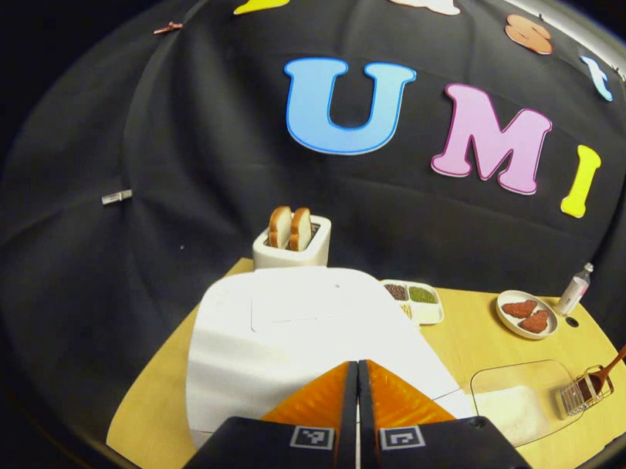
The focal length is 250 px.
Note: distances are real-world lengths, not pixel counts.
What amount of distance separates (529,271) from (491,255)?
185mm

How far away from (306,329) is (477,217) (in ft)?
1.886

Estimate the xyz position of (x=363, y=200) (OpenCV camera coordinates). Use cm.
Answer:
(12.5, -10.0, 61.2)

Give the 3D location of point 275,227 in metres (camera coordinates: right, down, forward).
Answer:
(-0.074, -0.017, 0.477)

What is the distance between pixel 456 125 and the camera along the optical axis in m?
0.485

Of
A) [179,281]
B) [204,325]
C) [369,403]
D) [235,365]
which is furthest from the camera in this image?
[179,281]

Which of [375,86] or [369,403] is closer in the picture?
[369,403]

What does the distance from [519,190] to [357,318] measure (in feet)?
2.034

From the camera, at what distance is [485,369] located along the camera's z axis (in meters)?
0.317

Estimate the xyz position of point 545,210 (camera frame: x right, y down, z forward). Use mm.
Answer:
(680, -103, 488)

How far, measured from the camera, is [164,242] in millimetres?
696

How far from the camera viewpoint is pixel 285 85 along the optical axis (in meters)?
0.534

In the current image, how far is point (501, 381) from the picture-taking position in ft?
0.899

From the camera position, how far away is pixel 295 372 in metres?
0.188

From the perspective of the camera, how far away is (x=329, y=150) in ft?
1.909

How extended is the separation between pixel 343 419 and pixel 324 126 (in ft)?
2.050

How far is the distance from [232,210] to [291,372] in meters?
0.569

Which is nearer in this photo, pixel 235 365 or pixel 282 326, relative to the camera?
pixel 235 365

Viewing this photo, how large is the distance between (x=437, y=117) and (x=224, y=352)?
670 mm

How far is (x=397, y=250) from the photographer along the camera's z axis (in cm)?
64.2

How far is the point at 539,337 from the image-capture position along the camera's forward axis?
0.337 meters

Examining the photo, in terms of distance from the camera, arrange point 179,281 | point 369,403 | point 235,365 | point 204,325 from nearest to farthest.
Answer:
point 369,403
point 235,365
point 204,325
point 179,281

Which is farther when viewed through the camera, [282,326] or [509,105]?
[509,105]
